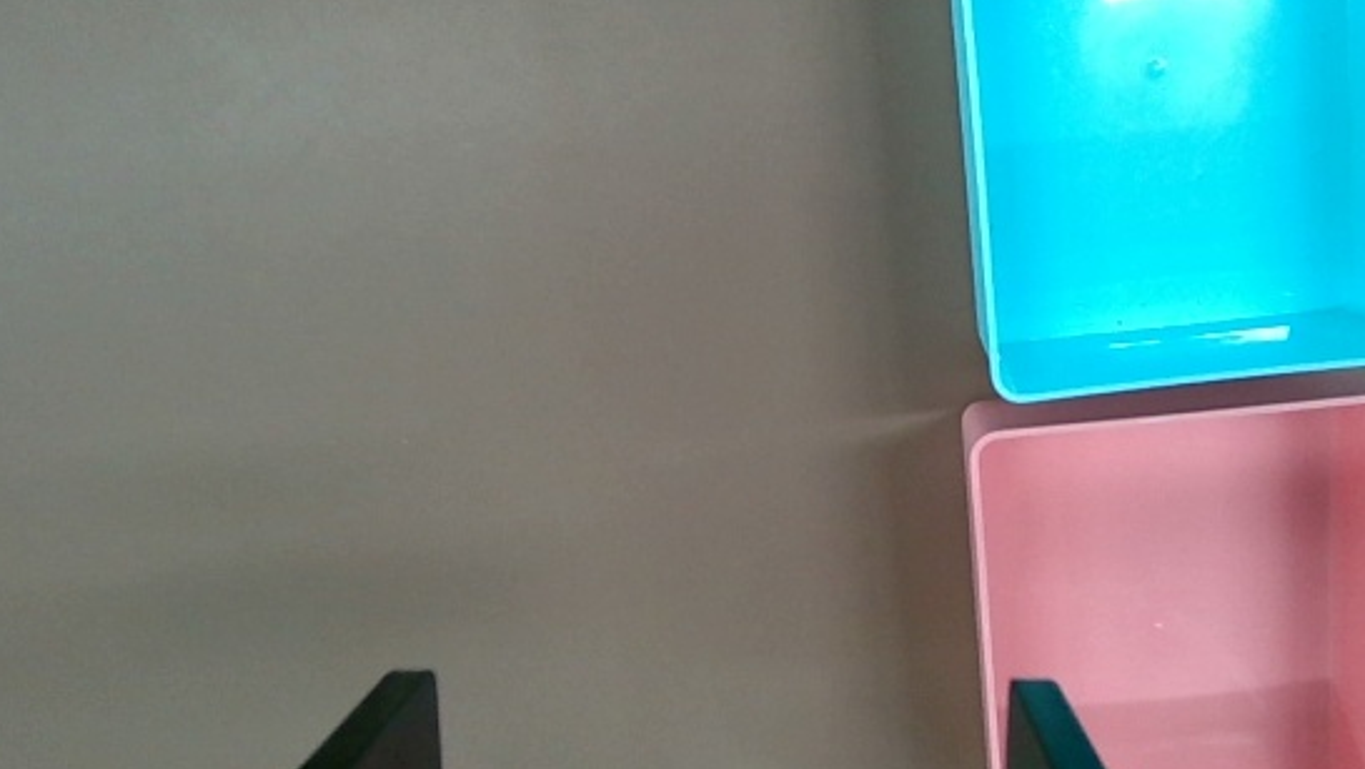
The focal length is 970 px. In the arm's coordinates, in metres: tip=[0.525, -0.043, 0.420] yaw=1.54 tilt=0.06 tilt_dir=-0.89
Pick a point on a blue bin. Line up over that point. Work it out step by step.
Blue bin: pixel (970, 118)
Where the gripper would land: (800, 340)
Offset right in the image ≈ 0.086 m
Offset up in the image ≈ 0.121 m
Image right, in the arm's axes = (cos(yaw), sin(yaw)) = (cos(1.54), sin(1.54)) = (0.031, 1.000)
Image up, in the arm's axes = (-sin(yaw), cos(yaw)) = (-1.000, 0.031)
Move = offset right × image right + offset up × image up = 0.086 × (0.031, 1.000) + 0.121 × (-1.000, 0.031) = (-0.118, 0.090) m
New position = tip + move = (0.525, -0.043) + (-0.118, 0.090) = (0.407, 0.047) m
Length of the move = √((-0.118)² + 0.090²) = 0.148 m
Lined up to begin with (within 0.02 m)? 0.148 ≥ 0.02, so no
